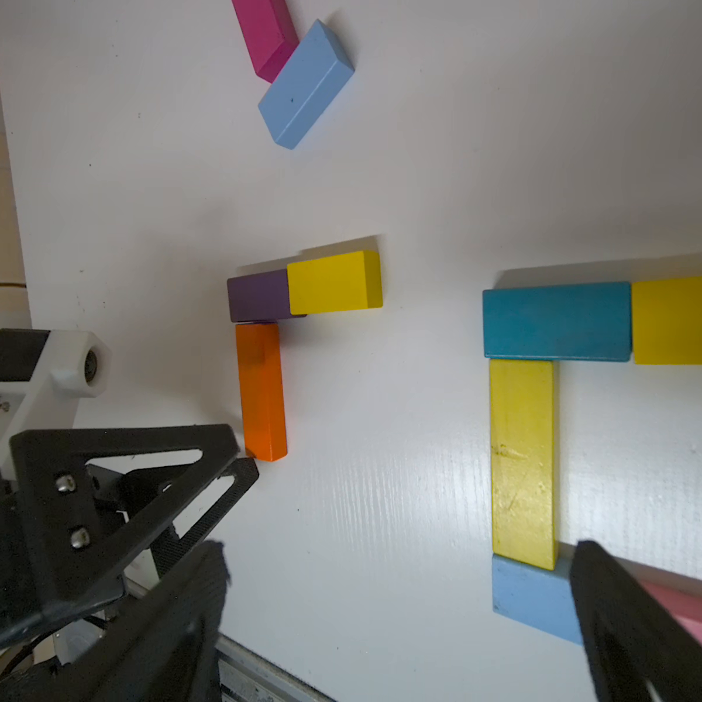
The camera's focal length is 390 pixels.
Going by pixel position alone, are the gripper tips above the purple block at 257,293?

no

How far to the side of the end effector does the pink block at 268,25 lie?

left by 8 cm

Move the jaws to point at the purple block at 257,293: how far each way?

left by 9 cm and up by 0 cm

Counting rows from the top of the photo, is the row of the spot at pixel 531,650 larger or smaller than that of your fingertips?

larger

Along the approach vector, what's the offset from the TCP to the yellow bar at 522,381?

9 cm

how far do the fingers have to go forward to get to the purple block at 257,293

18 cm

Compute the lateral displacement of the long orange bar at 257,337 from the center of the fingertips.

left by 9 cm

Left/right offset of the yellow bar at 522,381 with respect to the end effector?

right by 6 cm

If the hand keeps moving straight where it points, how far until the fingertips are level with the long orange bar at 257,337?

18 cm

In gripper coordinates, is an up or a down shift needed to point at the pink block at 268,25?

up

